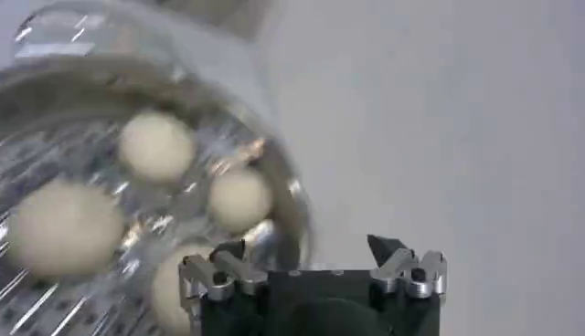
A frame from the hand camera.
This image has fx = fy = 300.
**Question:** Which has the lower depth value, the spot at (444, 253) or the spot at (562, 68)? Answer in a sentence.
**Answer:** That would be the spot at (562, 68).

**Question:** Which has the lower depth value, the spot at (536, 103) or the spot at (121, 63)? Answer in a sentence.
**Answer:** That would be the spot at (121, 63).

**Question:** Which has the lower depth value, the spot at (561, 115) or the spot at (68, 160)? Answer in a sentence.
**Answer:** That would be the spot at (68, 160).

